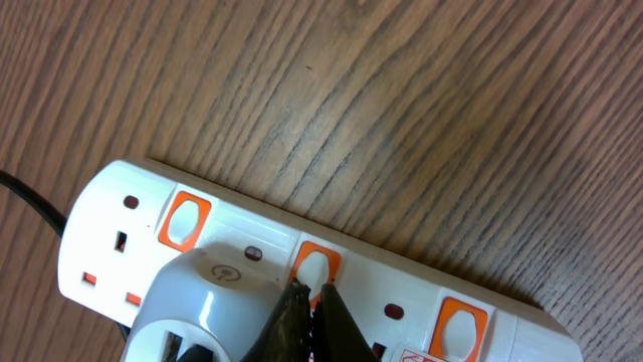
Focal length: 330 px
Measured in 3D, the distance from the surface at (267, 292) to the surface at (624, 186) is 13 centimeters.
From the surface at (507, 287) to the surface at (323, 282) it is 8 centimeters.
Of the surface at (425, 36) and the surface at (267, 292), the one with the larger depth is the surface at (425, 36).
